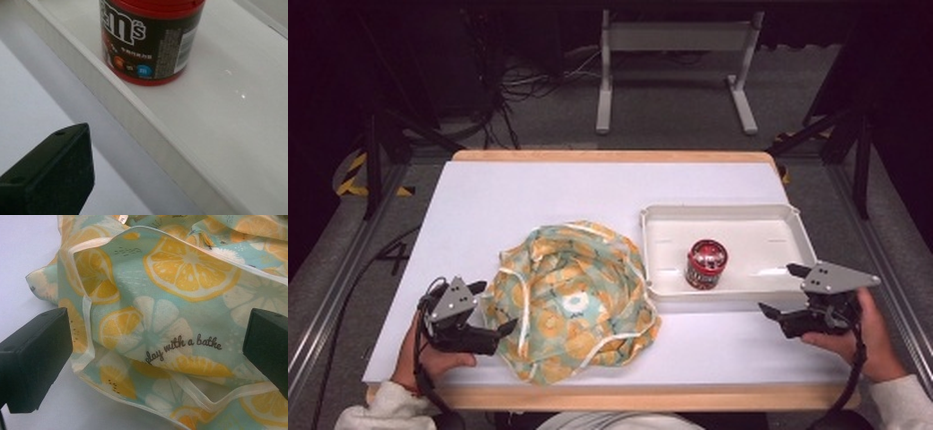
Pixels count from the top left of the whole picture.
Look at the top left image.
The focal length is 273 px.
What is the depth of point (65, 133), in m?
0.083
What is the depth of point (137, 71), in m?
0.183
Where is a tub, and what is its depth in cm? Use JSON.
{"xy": [152, 23], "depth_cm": 15.1}
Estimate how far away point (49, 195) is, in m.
0.065
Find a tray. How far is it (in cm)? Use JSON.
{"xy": [105, 91], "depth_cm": 16.4}
